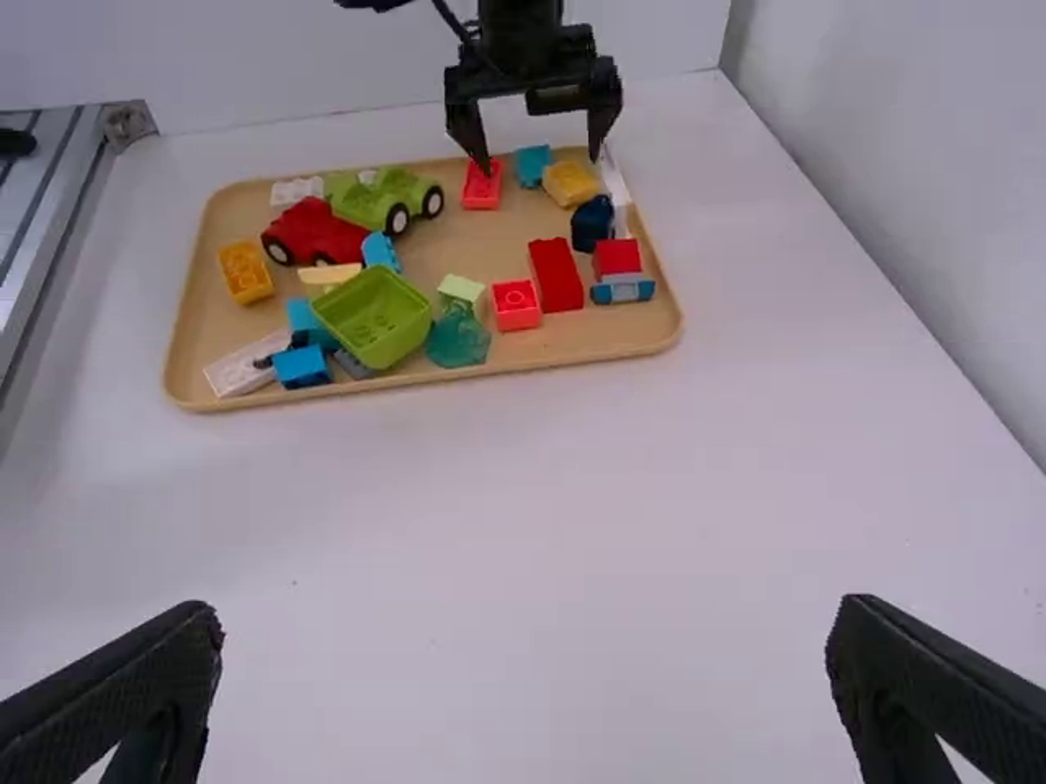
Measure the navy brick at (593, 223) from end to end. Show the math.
Actual span ≈ 4.4 cm
Opposite edges: (593, 198), (593, 252)
Span in pixels = 252 - 198 = 54 px
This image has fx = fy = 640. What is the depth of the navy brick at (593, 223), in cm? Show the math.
Depth = focal length · actual span / span in pixels = 640 · 4.4 / 54 = 52.1 cm
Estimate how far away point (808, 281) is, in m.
0.518
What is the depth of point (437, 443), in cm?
42.7
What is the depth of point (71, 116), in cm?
62.9
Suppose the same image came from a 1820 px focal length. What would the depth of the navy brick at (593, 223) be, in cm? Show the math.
Depth = focal length · actual span / span in pixels = 1820 · 4.4 / 54 = 148.3 cm
